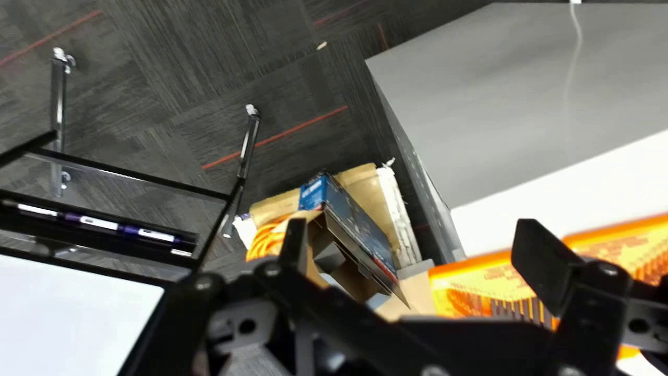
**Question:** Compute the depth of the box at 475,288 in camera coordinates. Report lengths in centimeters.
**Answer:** It's about 40.6 centimeters away.

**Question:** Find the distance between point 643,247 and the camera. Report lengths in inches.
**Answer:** Point 643,247 sits about 15.2 inches away.

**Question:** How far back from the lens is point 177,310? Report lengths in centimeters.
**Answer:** It's 9.6 centimeters away.

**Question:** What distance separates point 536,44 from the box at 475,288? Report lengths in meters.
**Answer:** They're about 0.527 meters apart.

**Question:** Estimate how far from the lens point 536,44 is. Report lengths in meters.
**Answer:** That's 0.707 meters.

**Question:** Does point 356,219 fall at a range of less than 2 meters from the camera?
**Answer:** Yes

